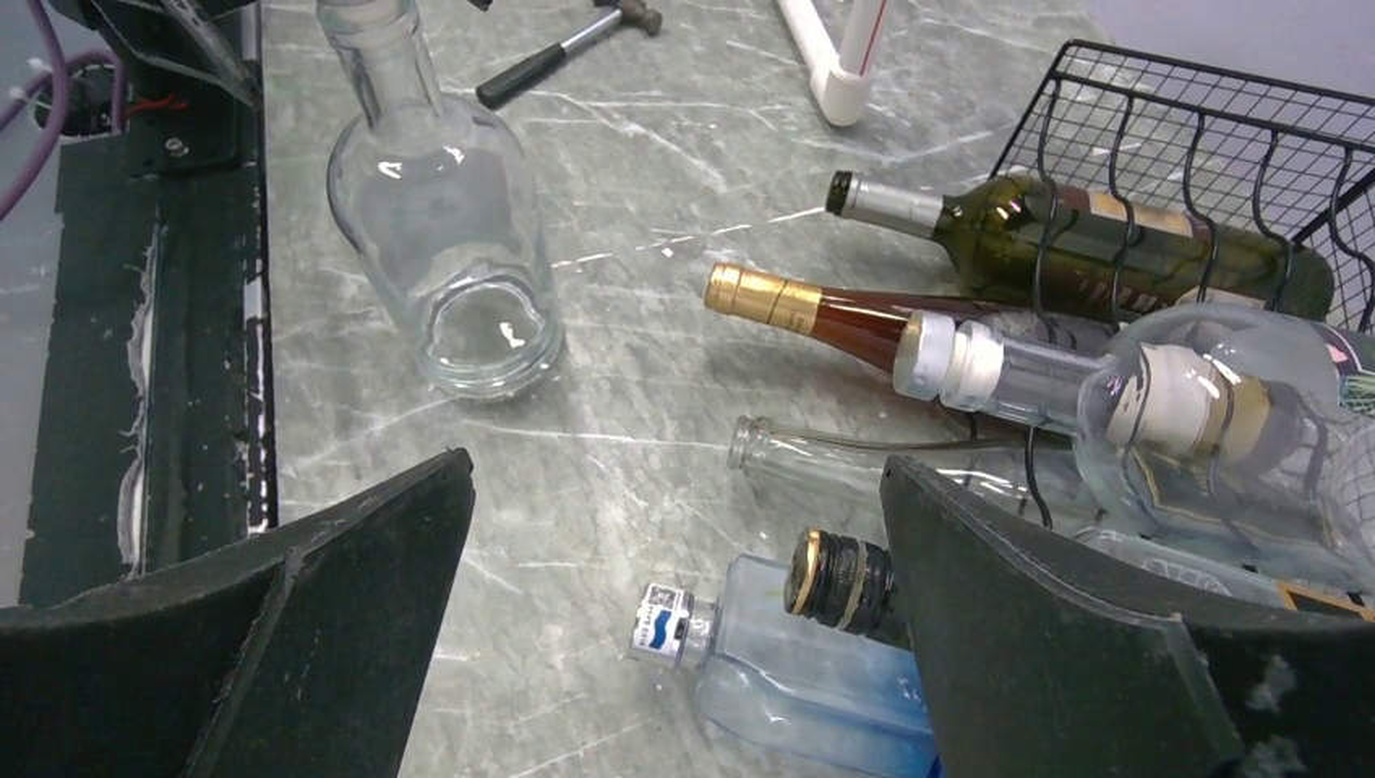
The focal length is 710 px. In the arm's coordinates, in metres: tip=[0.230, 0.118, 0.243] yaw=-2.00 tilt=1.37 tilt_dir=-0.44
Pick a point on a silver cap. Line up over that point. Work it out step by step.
Silver cap: pixel (923, 357)
Where the gripper would land: (663, 620)
Gap right in the image ≈ 0.090 m
Gap up in the image ≈ 0.077 m
Image right, in the arm's axes = (cos(yaw), sin(yaw)) = (cos(-2.00), sin(-2.00)) = (-0.416, -0.909)
Image up, in the arm's axes = (-sin(yaw), cos(yaw)) = (0.909, -0.416)
Move = gap right · image right + gap up · image up = 0.090 · (-0.416, -0.909) + 0.077 · (0.909, -0.416) = (0.033, -0.114) m
Target = tip + move = (0.230, 0.118) + (0.033, -0.114) = (0.263, 0.004) m
Distance to move = √(0.033² + (-0.114)²) = 0.119 m
Lined up to begin with (within 0.02 m)? 0.119 ≥ 0.02, so no
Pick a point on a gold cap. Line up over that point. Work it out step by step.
Gold cap: pixel (756, 295)
Where the gripper would land: (663, 620)
Gap right in the image ≈ 0.046 m
Gap up in the image ≈ 0.176 m
Image right, in the arm's axes = (cos(yaw), sin(yaw)) = (cos(-2.00), sin(-2.00)) = (-0.416, -0.909)
Image up, in the arm's axes = (-sin(yaw), cos(yaw)) = (0.909, -0.416)
Move = gap right · image right + gap up · image up = 0.046 · (-0.416, -0.909) + 0.176 · (0.909, -0.416) = (0.141, -0.115) m
Target = tip + move = (0.230, 0.118) + (0.141, -0.115) = (0.371, 0.003) m
Distance to move = √(0.141² + (-0.115)²) = 0.182 m
Lined up to begin with (within 0.02 m)? 0.182 ≥ 0.02, so no
